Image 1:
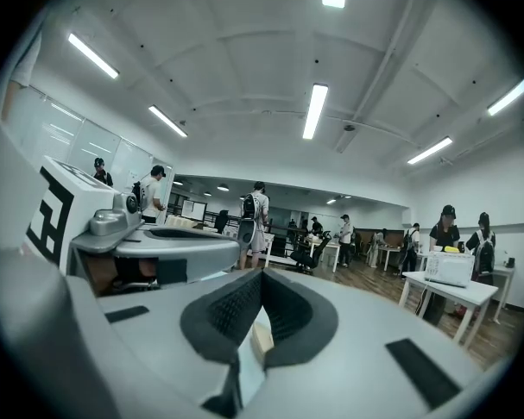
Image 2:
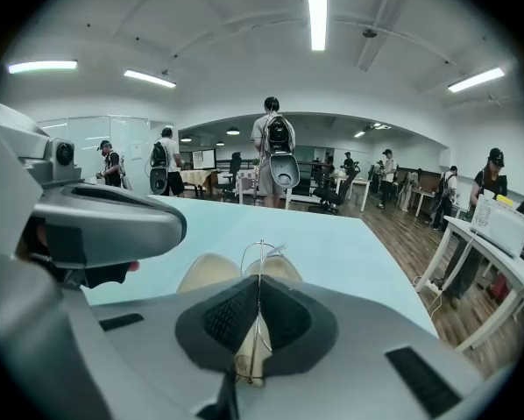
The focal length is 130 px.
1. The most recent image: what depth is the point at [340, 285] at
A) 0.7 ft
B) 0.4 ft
A
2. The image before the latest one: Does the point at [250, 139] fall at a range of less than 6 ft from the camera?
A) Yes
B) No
B
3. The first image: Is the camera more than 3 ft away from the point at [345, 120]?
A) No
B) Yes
B
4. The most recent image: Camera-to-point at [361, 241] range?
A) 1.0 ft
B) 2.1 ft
A
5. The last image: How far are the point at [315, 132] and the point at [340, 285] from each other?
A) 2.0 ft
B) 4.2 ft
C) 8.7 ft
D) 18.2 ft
D
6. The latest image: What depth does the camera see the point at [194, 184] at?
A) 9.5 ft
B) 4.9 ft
A
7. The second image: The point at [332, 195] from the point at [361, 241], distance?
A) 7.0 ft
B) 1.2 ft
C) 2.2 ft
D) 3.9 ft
A
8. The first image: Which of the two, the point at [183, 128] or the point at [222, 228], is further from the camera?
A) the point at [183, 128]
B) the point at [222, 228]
A
